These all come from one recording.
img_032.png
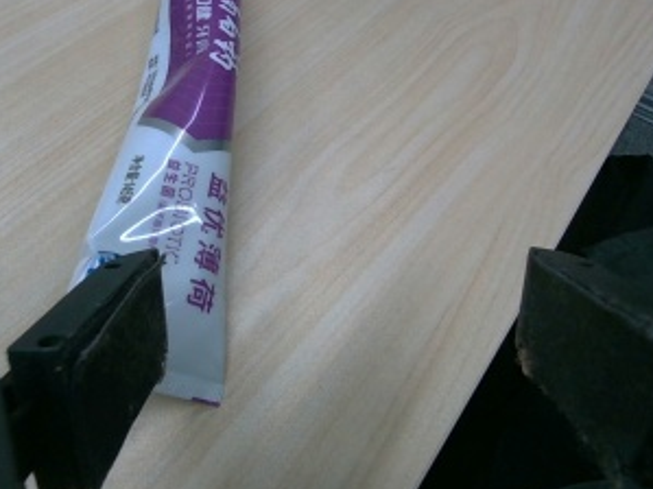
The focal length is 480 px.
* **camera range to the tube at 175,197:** 5 inches
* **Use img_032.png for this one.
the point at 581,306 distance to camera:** 3 inches
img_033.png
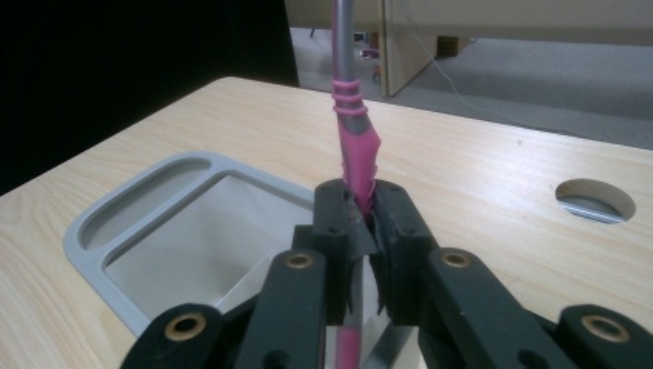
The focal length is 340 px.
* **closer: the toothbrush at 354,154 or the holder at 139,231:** The toothbrush
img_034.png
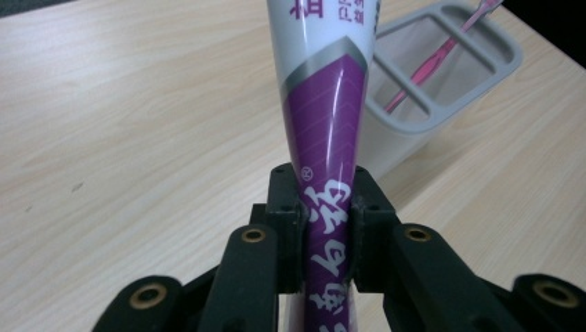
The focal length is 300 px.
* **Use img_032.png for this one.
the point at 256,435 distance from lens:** 5 inches
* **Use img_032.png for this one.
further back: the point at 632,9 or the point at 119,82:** The point at 632,9
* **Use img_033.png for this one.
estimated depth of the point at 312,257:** 3 inches
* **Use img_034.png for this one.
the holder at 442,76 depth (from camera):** 10 inches
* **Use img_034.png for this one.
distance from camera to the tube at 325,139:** 3 inches
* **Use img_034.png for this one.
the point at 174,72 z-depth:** 12 inches
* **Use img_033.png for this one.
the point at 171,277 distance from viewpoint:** 7 inches
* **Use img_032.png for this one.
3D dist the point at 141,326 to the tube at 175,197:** 2 inches
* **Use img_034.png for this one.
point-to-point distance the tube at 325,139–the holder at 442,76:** 8 inches
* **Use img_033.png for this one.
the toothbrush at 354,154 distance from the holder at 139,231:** 4 inches
